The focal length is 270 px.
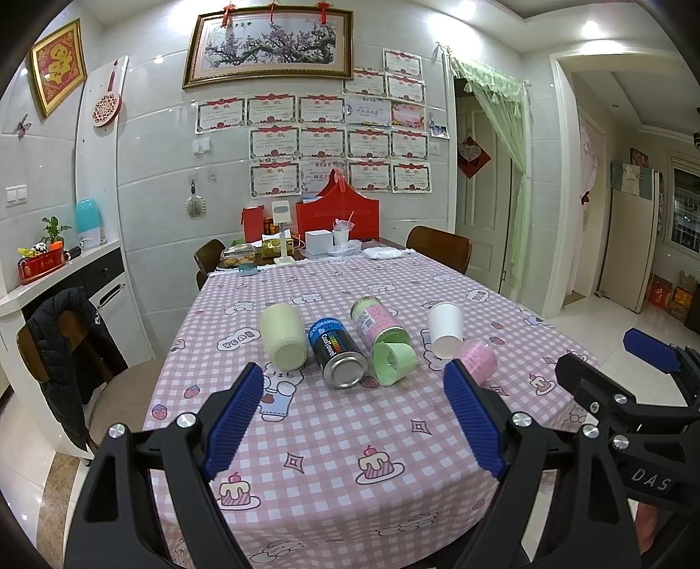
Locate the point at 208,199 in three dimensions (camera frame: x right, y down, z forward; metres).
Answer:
(-0.765, -0.497, 1.229)

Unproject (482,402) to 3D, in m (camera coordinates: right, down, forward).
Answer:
(0.048, 0.040, 0.085)

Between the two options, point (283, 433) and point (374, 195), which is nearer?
point (283, 433)

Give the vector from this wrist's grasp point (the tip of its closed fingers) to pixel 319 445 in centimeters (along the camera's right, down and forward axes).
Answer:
(-3.9, 14.3, 14.8)

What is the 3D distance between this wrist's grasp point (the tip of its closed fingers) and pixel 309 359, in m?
0.328

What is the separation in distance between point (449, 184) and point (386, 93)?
0.733 m

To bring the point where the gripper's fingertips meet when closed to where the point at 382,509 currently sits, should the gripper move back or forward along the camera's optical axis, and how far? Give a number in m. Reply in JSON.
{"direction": "forward", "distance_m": 0.074}

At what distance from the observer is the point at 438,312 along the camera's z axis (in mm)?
463

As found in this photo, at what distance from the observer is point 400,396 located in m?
0.357

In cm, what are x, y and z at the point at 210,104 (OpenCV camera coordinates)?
(-76.2, -101.1, 103.3)

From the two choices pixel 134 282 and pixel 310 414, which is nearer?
pixel 310 414

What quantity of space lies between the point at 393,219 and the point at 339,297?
3.530ft

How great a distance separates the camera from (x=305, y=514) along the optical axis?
192 mm

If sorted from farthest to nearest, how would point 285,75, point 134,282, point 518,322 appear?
1. point 134,282
2. point 285,75
3. point 518,322

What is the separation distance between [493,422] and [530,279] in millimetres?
2589

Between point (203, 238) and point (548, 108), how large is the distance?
2.806m

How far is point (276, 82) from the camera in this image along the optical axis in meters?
1.098

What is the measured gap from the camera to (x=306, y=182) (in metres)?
1.371

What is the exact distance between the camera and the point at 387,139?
1413 mm

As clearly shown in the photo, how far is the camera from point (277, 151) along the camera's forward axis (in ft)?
4.137

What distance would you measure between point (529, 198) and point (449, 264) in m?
1.590

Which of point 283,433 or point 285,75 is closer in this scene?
point 283,433

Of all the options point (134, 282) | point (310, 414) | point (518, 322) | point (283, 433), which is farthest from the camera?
point (134, 282)

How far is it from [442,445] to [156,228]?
5.217ft

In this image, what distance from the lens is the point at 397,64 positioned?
4.034 feet

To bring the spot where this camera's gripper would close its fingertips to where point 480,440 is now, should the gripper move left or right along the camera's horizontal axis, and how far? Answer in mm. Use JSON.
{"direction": "right", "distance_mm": 46}

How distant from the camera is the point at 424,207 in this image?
5.402ft
